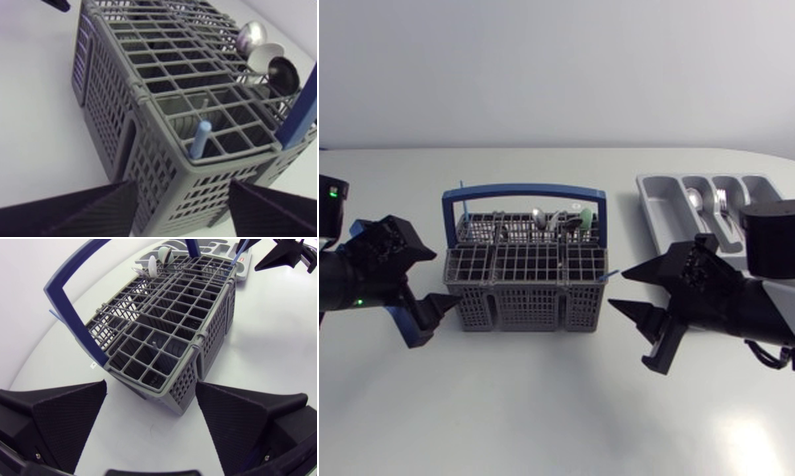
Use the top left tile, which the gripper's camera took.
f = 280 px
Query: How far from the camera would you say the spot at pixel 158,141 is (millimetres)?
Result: 153 mm
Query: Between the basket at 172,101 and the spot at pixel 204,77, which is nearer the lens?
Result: The basket at 172,101
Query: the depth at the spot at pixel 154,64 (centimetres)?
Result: 17.8 cm
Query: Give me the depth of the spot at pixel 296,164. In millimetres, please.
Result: 329 mm
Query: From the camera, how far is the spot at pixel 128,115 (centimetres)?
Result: 18.1 cm
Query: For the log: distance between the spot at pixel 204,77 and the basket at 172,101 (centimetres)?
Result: 3.8 cm
